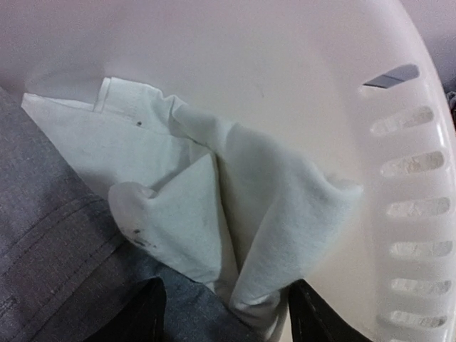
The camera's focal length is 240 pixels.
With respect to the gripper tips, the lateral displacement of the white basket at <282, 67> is 0.05 metres right.
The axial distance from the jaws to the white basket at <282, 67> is 0.17 metres.
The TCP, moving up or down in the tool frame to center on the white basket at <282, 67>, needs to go 0.08 metres up.
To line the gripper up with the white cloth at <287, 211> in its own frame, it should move 0.02 metres right and 0.04 metres up.
